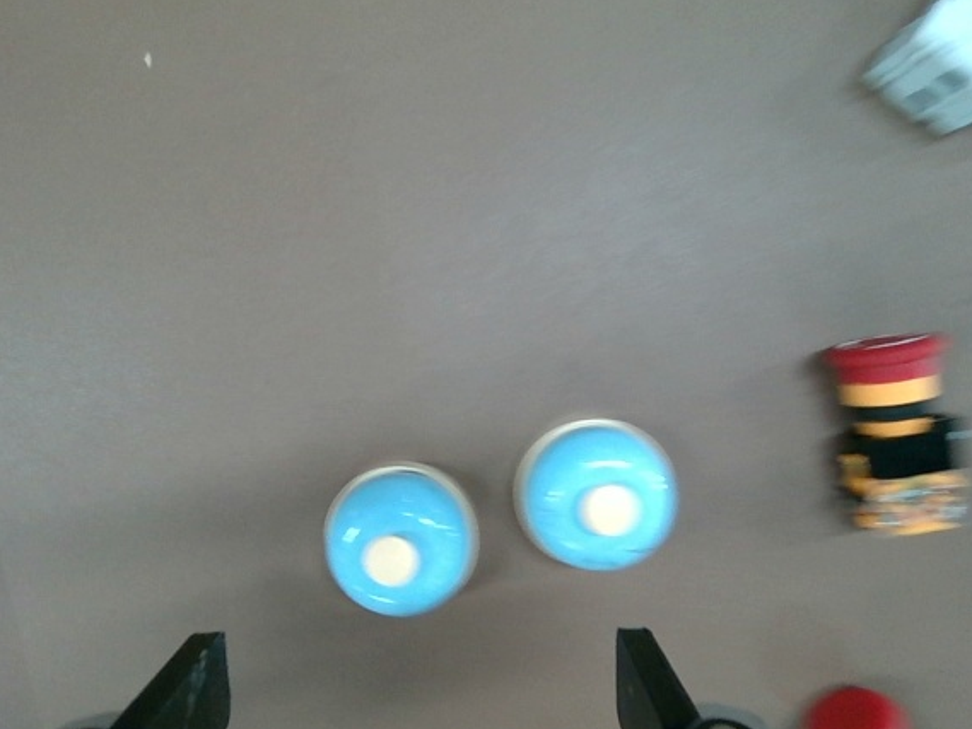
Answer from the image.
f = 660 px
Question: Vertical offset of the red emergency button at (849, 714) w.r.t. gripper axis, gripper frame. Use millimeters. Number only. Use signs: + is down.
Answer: 82

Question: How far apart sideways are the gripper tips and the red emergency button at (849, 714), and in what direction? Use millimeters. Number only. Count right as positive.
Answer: 172

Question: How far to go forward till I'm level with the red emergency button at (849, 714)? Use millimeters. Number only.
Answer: 98

